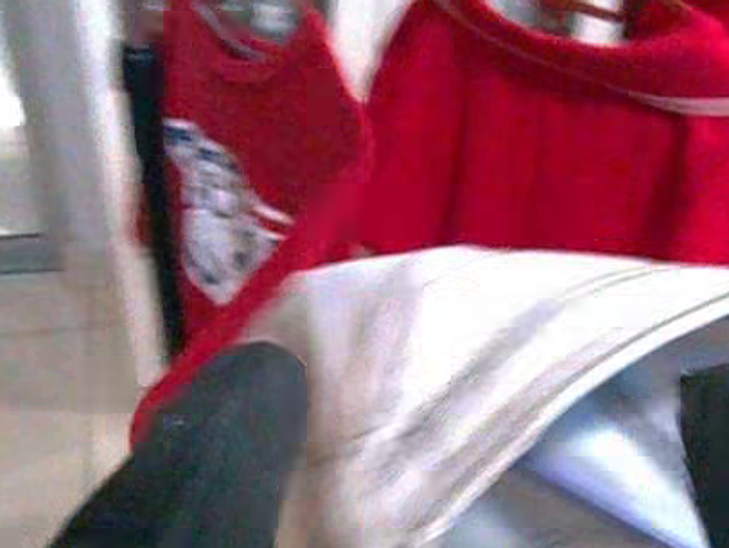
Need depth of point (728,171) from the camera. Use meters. ~0.497 meters
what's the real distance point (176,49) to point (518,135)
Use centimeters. ~26.0 centimeters
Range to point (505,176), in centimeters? ~60.1 centimeters
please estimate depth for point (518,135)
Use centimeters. ~58.2 centimeters
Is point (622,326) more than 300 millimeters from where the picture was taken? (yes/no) No
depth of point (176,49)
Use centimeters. ~52.4 centimeters
